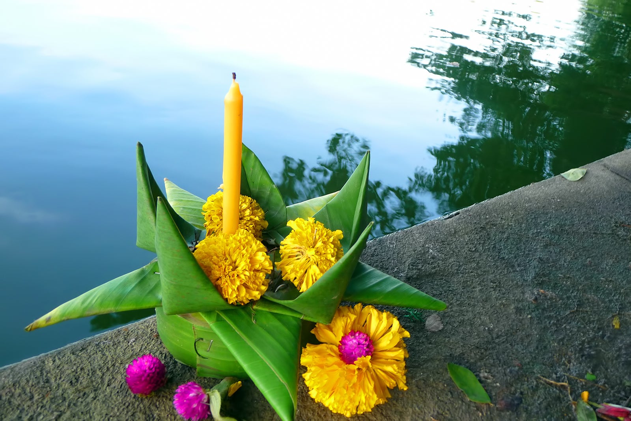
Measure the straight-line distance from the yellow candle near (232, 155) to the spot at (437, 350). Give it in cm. Roughly 26.3 centimeters
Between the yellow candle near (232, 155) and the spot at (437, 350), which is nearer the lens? The yellow candle near (232, 155)
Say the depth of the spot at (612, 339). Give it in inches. Roughly 22.4 inches
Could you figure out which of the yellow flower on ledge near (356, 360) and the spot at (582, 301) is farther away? The spot at (582, 301)
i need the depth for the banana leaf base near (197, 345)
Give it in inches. Roughly 17.1 inches
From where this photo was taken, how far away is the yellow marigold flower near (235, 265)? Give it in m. Roughly 0.383 meters
